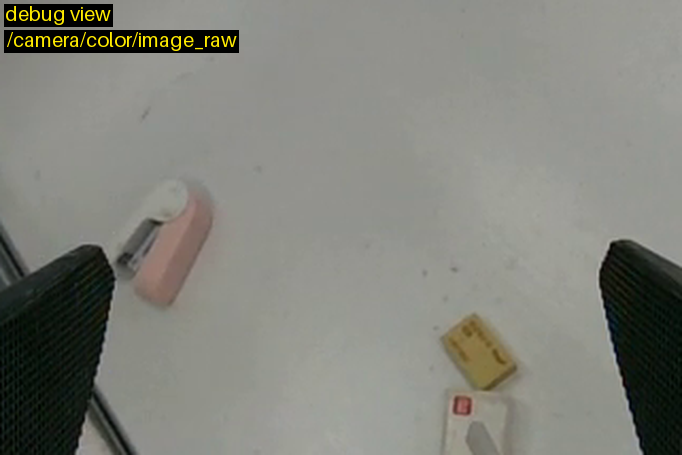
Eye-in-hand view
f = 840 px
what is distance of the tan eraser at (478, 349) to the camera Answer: Approximately 400 mm
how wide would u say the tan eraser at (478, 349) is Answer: Approximately 24 mm
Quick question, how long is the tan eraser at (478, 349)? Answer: Approximately 35 mm
